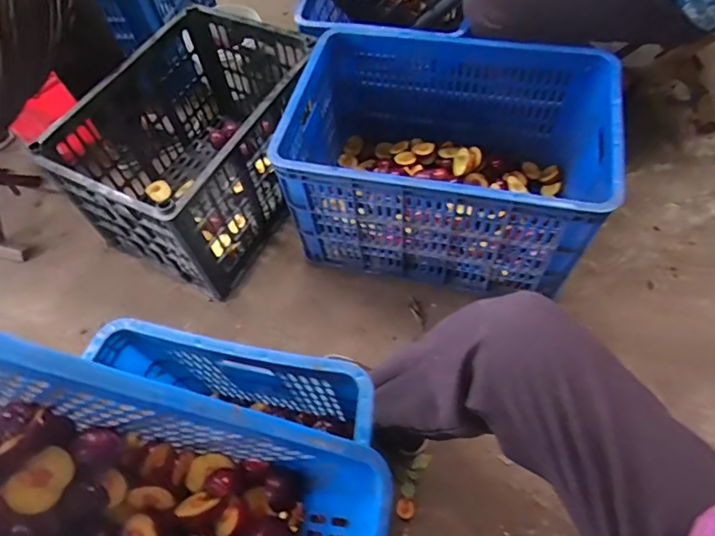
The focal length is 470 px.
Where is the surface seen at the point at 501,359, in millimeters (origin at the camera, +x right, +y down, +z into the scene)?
(132, 84, 433)

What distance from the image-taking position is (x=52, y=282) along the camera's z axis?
40.14 inches

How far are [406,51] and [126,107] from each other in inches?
23.41

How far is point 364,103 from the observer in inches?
41.24

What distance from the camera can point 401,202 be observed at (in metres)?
0.776

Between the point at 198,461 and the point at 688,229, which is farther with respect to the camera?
the point at 688,229

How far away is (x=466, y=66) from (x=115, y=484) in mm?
899

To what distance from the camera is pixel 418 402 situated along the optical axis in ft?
2.036

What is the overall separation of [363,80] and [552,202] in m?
0.524

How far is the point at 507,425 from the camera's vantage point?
17.89 inches

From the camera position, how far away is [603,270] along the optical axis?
944 millimetres

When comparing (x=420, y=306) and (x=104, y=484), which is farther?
(x=420, y=306)

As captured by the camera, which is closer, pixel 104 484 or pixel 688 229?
pixel 104 484

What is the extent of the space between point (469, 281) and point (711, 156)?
64.3cm

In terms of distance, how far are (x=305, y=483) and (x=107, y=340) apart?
11.87 inches

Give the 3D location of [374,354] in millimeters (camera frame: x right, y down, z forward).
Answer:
(33, 166, 914)

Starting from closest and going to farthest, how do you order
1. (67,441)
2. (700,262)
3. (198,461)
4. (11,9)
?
(67,441) < (198,461) < (11,9) < (700,262)

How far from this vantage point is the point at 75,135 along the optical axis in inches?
35.05

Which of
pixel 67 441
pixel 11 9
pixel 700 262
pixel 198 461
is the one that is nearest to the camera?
pixel 67 441

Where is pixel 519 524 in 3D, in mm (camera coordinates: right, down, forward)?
(255, 403, 743)

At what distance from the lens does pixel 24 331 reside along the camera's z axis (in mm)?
924

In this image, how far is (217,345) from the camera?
0.604 m

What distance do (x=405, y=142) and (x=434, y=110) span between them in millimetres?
92
